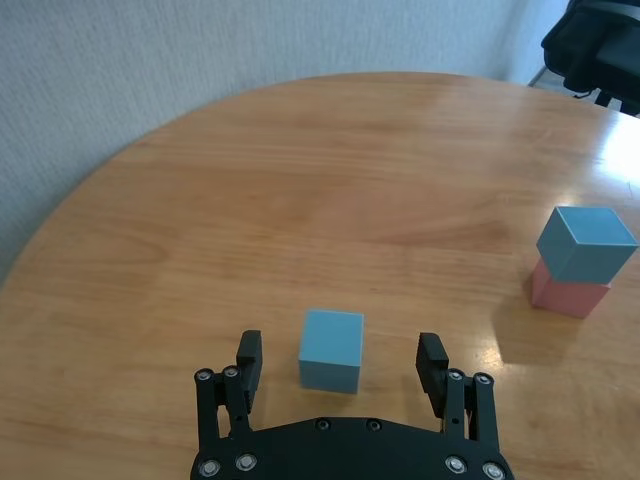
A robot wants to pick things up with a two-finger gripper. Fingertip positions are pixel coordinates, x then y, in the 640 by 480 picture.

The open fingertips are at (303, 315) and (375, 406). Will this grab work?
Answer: Yes

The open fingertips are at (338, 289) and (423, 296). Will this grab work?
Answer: No

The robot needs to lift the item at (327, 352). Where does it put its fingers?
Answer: [[283, 356], [380, 362]]

